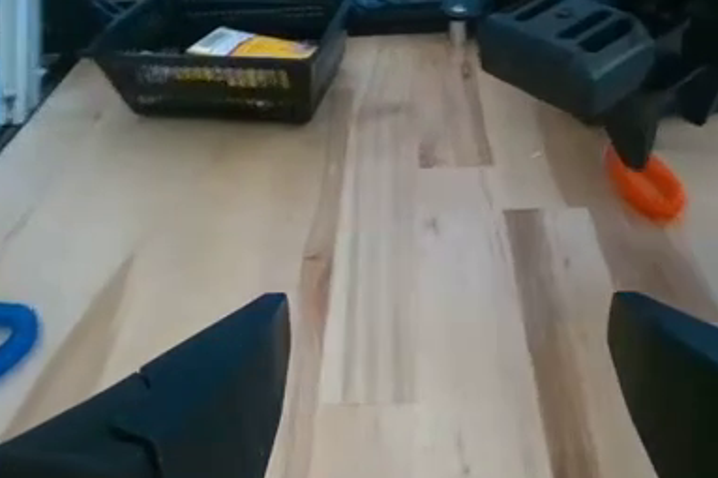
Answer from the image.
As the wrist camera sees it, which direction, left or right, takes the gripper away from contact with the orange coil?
left
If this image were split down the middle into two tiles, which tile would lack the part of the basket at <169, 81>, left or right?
right
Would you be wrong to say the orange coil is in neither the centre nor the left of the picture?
no
